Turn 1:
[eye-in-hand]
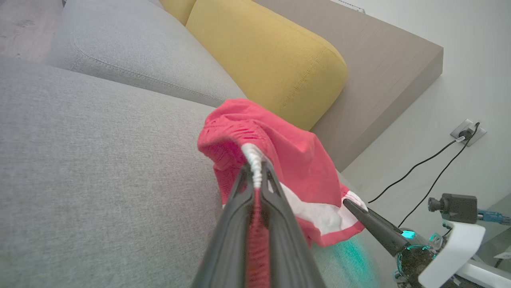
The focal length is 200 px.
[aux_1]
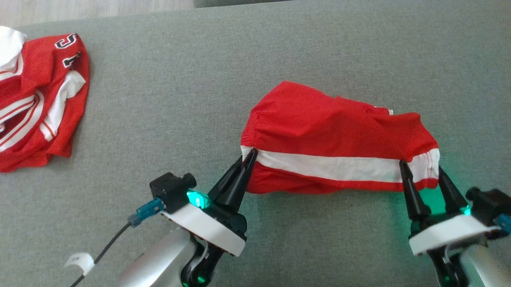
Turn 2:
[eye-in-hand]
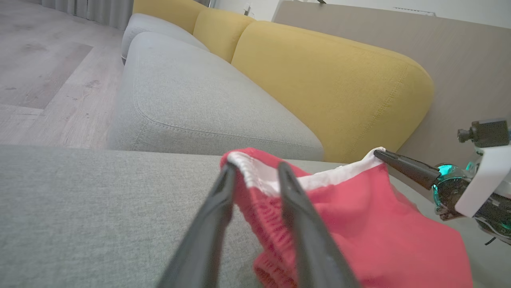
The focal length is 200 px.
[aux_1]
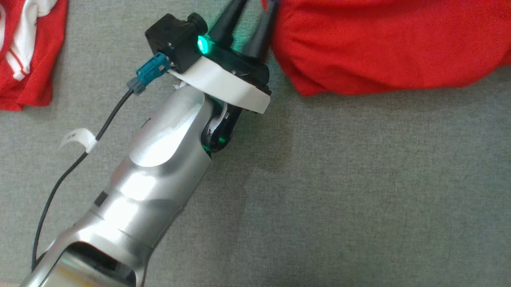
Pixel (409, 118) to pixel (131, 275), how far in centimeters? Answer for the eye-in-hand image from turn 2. My estimate is 79.4 cm.
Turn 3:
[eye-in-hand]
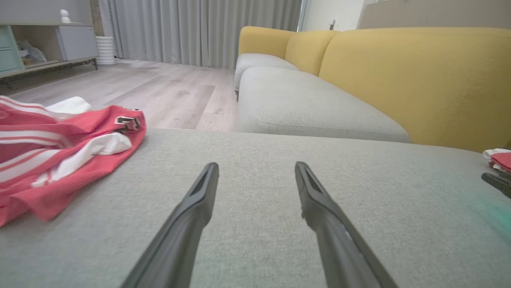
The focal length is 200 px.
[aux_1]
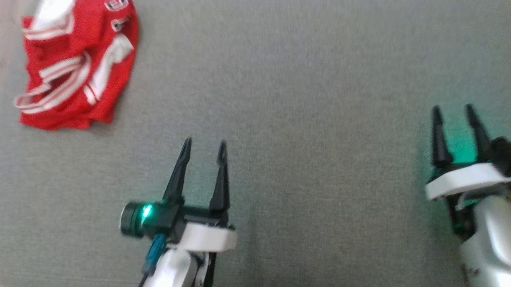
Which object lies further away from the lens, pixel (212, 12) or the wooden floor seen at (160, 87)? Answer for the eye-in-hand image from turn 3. That's pixel (212, 12).
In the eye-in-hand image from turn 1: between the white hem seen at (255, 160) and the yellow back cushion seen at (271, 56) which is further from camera The yellow back cushion, by depth.
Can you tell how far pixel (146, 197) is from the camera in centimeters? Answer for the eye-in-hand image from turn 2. I'd say 15.3 cm.
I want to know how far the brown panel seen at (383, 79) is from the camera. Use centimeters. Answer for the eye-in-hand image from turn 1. Depth: 78.7 cm.
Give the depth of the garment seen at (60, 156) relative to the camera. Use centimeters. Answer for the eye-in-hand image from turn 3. 21.4 cm.
